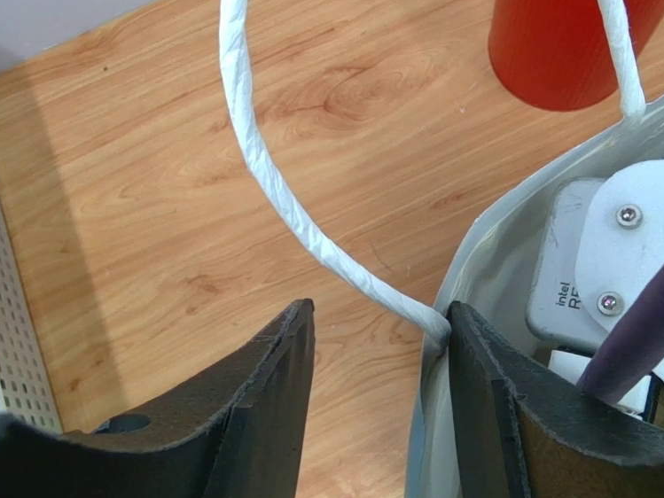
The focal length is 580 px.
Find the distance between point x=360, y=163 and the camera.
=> 0.420 m
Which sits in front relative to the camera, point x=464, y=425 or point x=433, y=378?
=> point x=464, y=425
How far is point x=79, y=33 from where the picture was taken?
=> 0.484 m
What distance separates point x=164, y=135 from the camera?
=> 0.453 m
